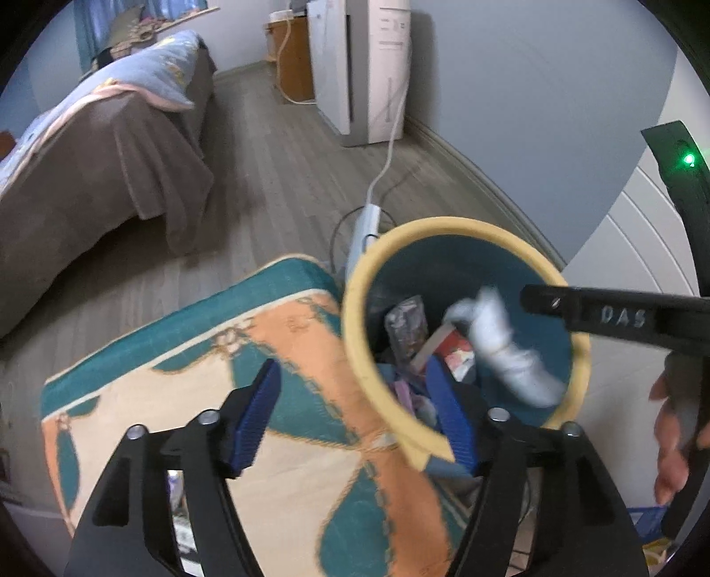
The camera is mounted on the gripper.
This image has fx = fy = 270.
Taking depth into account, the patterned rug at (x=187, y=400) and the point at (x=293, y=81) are 146.0 cm apart.
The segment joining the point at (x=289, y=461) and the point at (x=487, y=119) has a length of 80.6 cm.
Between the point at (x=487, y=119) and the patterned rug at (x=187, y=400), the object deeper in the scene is the point at (x=487, y=119).
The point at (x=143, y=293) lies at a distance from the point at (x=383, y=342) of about 62.8 cm.
